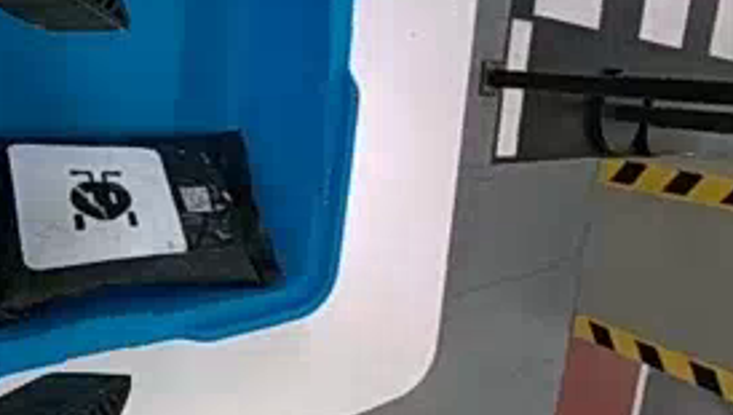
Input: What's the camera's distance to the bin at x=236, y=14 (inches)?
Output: 12.2
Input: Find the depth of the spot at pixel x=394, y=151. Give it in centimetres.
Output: 42.2
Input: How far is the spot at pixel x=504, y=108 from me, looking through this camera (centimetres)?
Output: 180.1
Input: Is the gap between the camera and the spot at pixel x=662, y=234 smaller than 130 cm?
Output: nope
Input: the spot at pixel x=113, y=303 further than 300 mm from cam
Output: nope
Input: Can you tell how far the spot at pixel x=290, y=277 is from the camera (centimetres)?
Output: 30.0
